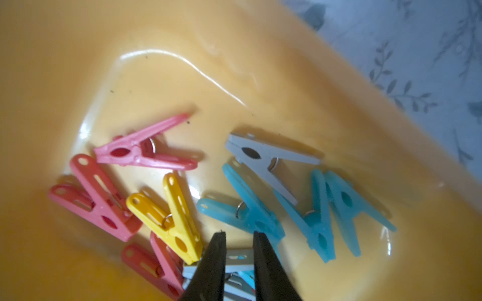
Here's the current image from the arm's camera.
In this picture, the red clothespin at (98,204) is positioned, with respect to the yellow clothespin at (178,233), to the left.
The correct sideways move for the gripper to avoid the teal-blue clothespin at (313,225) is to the left.
